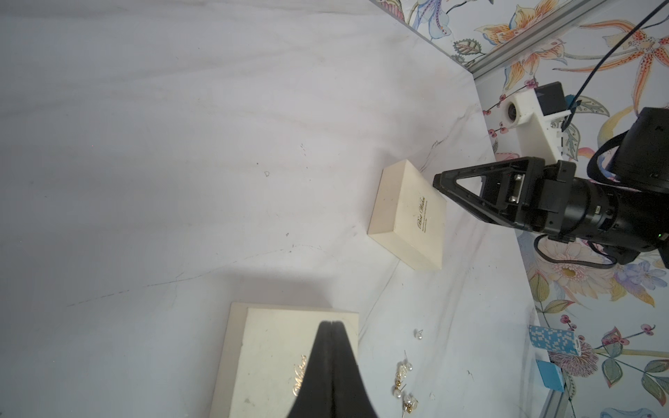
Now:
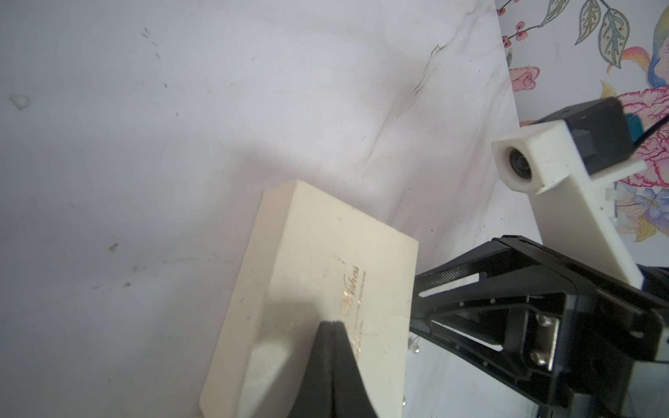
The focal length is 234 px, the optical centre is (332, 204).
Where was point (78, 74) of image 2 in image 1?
[282, 163]
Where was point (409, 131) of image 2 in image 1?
hidden
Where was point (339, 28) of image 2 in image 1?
[378, 136]
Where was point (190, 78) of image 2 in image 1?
[315, 164]
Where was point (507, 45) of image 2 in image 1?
[494, 136]
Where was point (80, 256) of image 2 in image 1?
[278, 236]
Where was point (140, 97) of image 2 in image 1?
[299, 172]
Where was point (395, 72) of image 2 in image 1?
[408, 159]
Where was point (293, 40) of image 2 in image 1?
[356, 144]
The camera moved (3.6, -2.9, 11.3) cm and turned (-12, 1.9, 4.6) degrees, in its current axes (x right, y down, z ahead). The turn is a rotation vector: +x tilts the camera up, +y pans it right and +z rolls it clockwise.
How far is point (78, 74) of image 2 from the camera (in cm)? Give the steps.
Match in image 1: (282, 163)
Lens distortion: small, but non-square pixels can throw off triangulation
Estimated depth ≈ 8.4 cm
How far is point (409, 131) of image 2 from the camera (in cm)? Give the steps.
Match in image 1: hidden, so can't triangulate
Estimated depth ≈ 21.3 cm
